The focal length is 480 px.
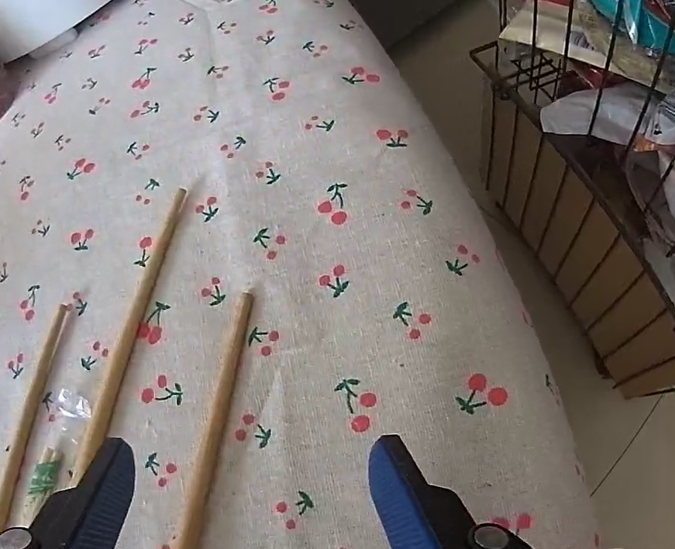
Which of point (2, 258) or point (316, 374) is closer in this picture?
point (316, 374)

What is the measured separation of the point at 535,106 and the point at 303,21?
0.18 metres

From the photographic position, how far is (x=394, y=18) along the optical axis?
0.56 metres

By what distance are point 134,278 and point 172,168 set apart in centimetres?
5.7

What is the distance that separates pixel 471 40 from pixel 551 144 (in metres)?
0.41

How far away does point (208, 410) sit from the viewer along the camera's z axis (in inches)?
6.27

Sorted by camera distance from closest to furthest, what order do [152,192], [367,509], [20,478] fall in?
[367,509] → [20,478] → [152,192]

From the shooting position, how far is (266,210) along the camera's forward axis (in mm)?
191

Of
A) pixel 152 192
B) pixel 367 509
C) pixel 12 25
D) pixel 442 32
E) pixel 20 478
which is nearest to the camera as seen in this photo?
pixel 367 509

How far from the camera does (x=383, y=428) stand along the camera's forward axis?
5.76 inches

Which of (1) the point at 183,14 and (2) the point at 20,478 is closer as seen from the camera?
(2) the point at 20,478

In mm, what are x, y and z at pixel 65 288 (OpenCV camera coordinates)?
(-123, 4, 193)

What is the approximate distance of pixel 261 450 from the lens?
0.495 ft

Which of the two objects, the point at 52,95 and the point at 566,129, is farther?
the point at 566,129

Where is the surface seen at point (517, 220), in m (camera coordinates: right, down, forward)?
(0.181, -0.056, 0.453)

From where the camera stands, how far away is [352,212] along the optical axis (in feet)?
0.60

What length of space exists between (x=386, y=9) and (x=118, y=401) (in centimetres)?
55.9

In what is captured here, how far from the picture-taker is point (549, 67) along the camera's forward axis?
0.975 feet

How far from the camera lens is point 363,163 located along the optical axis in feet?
0.63

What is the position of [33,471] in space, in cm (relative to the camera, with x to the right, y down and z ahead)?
(-12.6, 8.2, 15.8)

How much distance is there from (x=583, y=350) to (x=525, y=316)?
0.34m

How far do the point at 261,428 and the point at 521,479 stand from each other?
0.09 meters

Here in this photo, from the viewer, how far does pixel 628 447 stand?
1.336 feet
